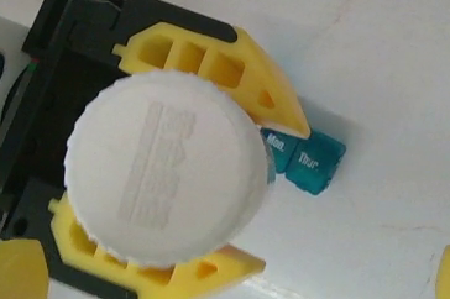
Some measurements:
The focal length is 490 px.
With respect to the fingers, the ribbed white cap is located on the left.
